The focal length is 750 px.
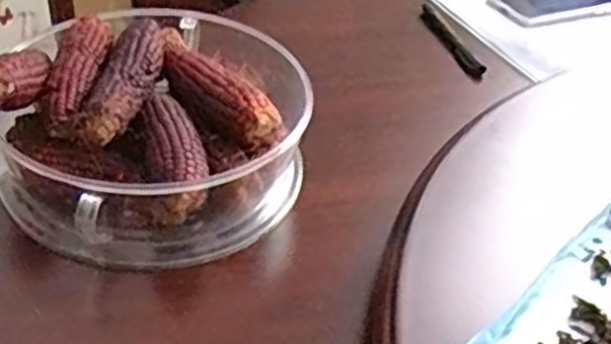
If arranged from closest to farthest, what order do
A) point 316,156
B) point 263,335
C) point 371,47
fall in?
point 263,335 → point 316,156 → point 371,47

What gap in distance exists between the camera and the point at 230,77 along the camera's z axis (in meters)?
0.543

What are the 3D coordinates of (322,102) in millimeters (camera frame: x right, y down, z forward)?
(13, -61, 673)

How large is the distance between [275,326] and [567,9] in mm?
550

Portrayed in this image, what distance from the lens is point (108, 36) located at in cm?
59.2

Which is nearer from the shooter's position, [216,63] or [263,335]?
[263,335]

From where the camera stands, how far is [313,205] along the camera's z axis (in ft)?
1.918

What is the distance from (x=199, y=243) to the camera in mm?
532

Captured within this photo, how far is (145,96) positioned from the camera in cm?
56.2

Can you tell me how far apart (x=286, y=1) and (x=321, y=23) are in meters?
0.058

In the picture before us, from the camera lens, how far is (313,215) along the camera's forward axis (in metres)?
0.578

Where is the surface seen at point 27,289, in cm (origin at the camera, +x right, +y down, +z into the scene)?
(-18.9, 8.0, 48.5)

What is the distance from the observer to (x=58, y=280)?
0.497 meters

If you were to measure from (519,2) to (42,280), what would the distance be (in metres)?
0.616

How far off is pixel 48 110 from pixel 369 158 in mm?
264

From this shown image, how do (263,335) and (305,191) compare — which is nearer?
(263,335)

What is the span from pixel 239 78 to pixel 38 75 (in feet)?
0.487

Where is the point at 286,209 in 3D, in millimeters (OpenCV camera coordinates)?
(-15, 28, 575)

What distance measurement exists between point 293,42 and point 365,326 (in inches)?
13.07

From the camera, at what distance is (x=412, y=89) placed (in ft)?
2.367

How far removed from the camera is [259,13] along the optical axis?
0.775 metres

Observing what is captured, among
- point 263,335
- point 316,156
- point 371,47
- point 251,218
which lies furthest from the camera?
point 371,47
